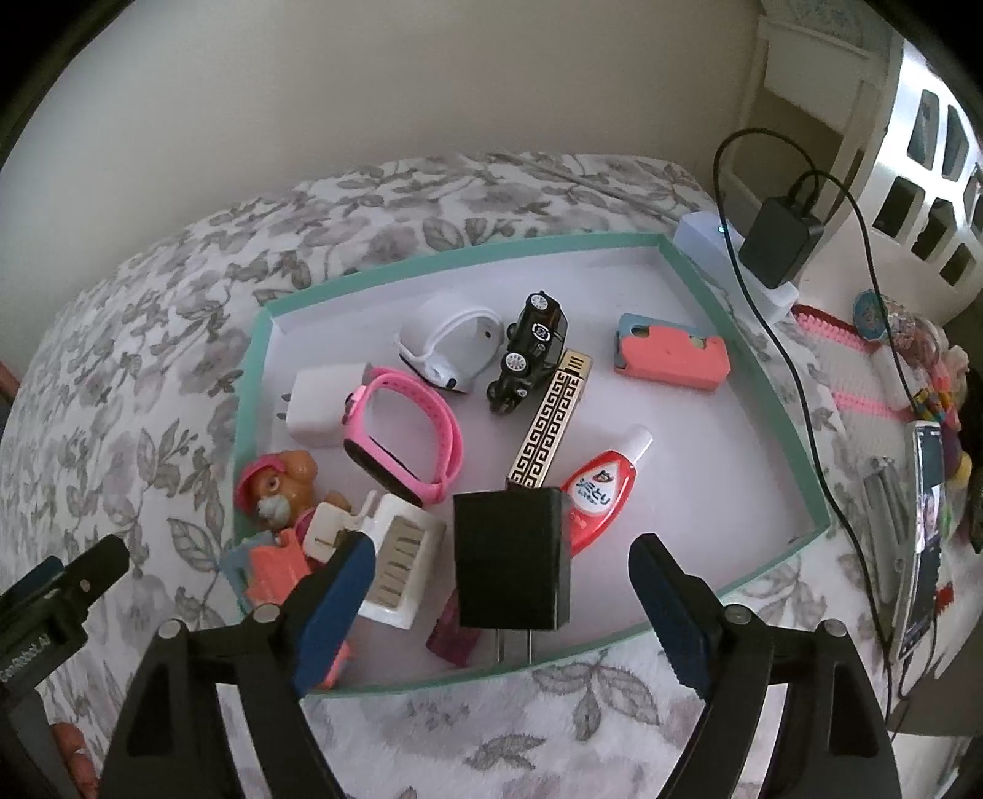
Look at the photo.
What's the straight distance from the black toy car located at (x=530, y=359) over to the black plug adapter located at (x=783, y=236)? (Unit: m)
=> That's roughly 0.209 metres.
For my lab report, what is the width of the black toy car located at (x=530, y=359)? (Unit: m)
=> About 0.027 metres across.
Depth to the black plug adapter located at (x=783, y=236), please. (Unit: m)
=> 0.180 metres from the camera.
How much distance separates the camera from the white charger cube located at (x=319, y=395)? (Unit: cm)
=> The depth is 17.9 centimetres.
